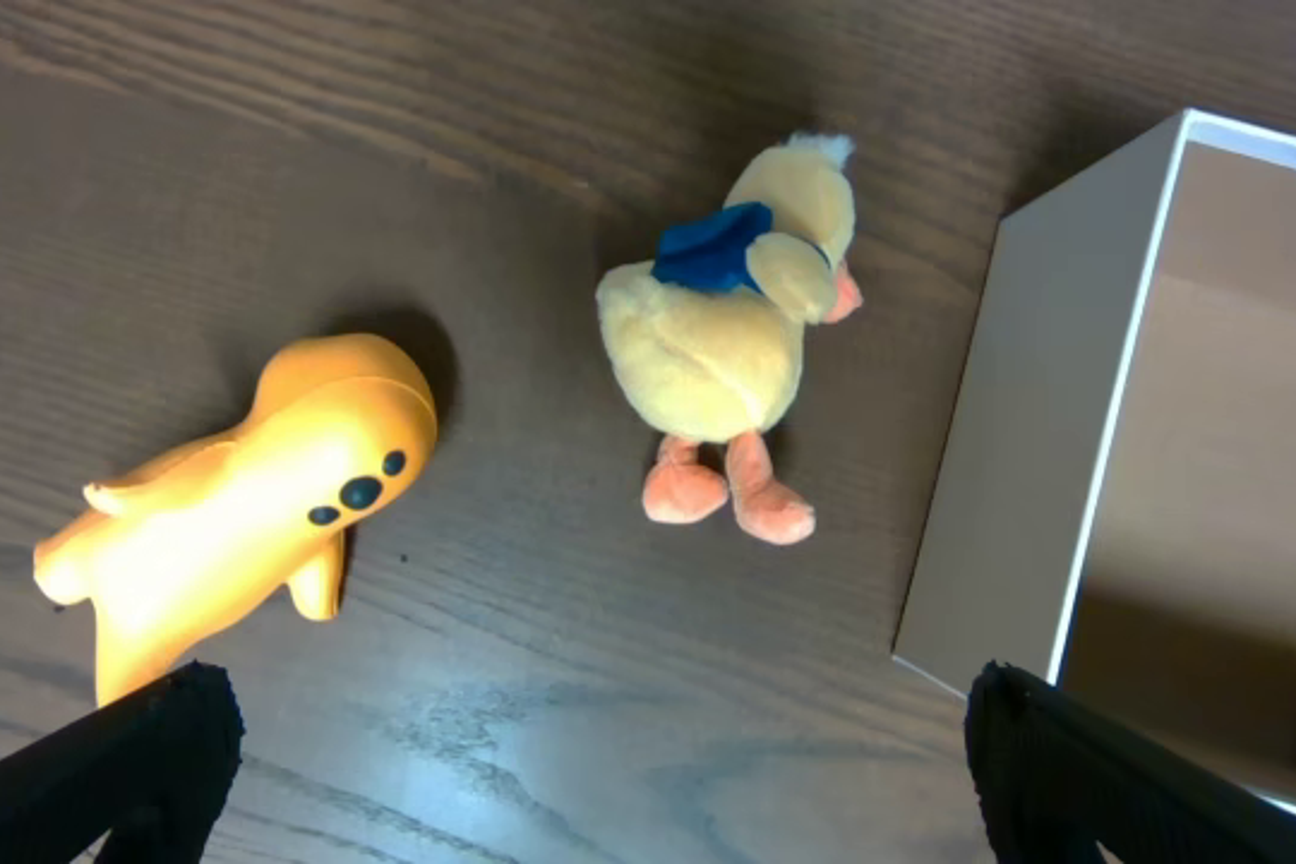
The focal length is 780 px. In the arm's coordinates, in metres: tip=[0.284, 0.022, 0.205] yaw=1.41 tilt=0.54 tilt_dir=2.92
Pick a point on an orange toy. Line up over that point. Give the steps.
Orange toy: at (212, 529)
Spot straight below the gripper: (569, 564)
Error right in the picture ≈ -0.114 m
Error up in the picture ≈ 0.014 m
Picture right, in the arm's axes = (cos(yaw), sin(yaw)) = (cos(1.41), sin(1.41)) = (0.160, 0.987)
Picture up, in the arm's axes = (-sin(yaw), cos(yaw)) = (-0.987, 0.160)
Move = error right · picture right + error up · picture up = -0.114 · (0.160, 0.987) + 0.014 · (-0.987, 0.160) = (-0.032, -0.110) m
Goal = tip + move = (0.284, 0.022) + (-0.032, -0.110) = (0.252, -0.088) m
Distance to move = √((-0.032)² + (-0.110)²) = 0.115 m
Already lined up (within 0.02 m)? 0.115 ≥ 0.02, so no
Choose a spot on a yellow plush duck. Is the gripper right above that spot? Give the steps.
Yellow plush duck: at (709, 310)
Spot straight below the gripper: (569, 564)
Error right in the picture ≈ 0.044 m
Error up in the picture ≈ 0.087 m
Picture right, in the arm's axes = (cos(yaw), sin(yaw)) = (cos(1.41), sin(1.41)) = (0.160, 0.987)
Picture up, in the arm's axes = (-sin(yaw), cos(yaw)) = (-0.987, 0.160)
Move = error right · picture right + error up · picture up = 0.044 · (0.160, 0.987) + 0.087 · (-0.987, 0.160) = (-0.079, 0.057) m
Goal = tip + move = (0.284, 0.022) + (-0.079, 0.057) = (0.205, 0.079) m
Distance to move = √((-0.079)² + 0.057²) = 0.097 m
Lined up (within 0.02 m)? 0.097 ≥ 0.02, so no
